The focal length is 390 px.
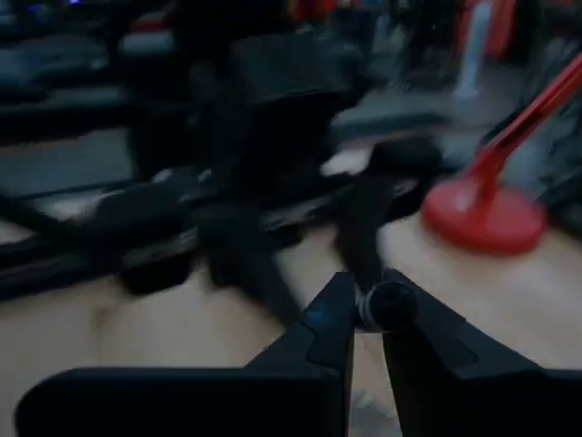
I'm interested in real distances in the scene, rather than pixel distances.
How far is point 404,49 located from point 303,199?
467.1 centimetres

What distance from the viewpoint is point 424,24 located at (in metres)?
4.130

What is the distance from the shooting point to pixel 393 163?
225 mm

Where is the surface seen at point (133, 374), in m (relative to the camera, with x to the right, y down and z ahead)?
(-0.014, 0.014, 0.037)

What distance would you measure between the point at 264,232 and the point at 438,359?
5.14 inches

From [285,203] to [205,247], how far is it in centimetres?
4.8

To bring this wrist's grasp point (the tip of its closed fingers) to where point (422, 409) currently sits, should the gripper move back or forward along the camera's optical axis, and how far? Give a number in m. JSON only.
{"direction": "back", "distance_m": 0.038}

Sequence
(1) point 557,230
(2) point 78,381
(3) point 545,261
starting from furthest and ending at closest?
(1) point 557,230 → (3) point 545,261 → (2) point 78,381

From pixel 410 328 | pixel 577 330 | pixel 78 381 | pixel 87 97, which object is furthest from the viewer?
pixel 87 97

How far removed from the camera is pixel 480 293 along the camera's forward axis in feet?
1.238

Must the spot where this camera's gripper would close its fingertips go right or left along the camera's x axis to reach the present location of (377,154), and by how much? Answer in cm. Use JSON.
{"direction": "right", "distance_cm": 3.0}

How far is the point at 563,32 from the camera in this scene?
319.0 cm

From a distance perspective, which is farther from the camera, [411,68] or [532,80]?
[411,68]

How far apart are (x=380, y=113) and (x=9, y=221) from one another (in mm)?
3359

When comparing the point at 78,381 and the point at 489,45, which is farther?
the point at 489,45

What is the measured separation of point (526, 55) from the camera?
4111 mm

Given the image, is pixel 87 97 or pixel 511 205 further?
pixel 87 97

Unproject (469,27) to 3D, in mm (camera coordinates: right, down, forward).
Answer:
(1845, -1970, 3891)

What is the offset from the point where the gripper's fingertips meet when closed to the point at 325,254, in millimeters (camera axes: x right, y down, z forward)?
(18, 21, 329)

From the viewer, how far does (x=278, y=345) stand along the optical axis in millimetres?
66

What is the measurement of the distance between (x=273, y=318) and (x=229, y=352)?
16.8cm

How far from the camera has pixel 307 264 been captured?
1.387 feet

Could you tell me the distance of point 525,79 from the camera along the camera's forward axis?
3.904 meters

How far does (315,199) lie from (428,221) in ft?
0.976

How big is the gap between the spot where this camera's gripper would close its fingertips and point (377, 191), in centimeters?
11.0

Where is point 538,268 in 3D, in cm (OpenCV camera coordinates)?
(27.3, 5.5, 40.7)

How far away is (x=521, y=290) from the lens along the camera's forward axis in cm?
37.9
